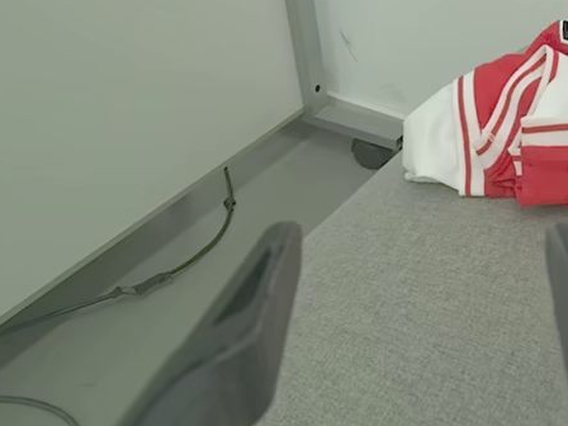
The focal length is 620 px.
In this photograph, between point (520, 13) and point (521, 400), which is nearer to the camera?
point (521, 400)

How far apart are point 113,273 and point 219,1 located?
401mm

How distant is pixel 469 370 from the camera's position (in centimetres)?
27.9

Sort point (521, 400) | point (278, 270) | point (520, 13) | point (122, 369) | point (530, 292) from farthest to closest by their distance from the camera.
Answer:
point (122, 369) > point (520, 13) > point (530, 292) > point (521, 400) > point (278, 270)

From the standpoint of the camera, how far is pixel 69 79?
2.394ft

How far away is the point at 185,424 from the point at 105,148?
0.754m

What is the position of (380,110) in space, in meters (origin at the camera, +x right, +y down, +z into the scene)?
(0.151, -0.162, 0.976)

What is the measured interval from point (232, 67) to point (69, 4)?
242 millimetres

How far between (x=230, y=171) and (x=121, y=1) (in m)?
0.377

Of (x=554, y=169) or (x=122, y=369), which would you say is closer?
(x=554, y=169)

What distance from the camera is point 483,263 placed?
0.323m

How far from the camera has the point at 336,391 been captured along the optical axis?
294 mm

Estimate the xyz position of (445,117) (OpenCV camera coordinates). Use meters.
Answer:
(0.097, -0.058, 0.368)

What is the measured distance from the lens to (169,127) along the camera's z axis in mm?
847

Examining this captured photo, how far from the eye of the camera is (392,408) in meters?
0.279

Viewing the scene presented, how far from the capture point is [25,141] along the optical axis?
0.722 metres

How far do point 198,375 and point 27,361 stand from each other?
835 mm

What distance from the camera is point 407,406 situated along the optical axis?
27.8 cm

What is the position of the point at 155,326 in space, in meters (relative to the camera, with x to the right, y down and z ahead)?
(-0.157, 0.141, 0.835)

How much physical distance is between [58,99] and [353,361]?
544 mm

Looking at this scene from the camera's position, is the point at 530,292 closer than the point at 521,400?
No

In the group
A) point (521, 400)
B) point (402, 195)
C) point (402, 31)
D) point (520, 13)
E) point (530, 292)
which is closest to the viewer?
point (521, 400)

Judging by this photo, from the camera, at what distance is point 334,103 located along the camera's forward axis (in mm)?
1022
